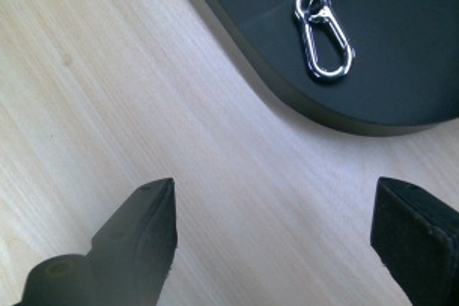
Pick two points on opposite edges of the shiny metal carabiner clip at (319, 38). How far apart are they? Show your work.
Real size ≈ 2.1 cm
Edge pixels: (303, 43), (343, 33)
Size in pixels = sqrt((343 - 303)^2 + (43 - 33)^2) = 41 px
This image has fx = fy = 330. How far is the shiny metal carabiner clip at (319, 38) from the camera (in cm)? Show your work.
Distance = focal length * real size / size in pixels = 330 * 2.1 / 41 = 16.9 cm
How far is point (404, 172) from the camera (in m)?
0.164
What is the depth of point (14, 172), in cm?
17.4
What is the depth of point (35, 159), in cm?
17.4
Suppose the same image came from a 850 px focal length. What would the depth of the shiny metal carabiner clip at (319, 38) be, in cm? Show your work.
Distance = focal length * real size / size in pixels = 850 * 2.1 / 41 = 43.5 cm
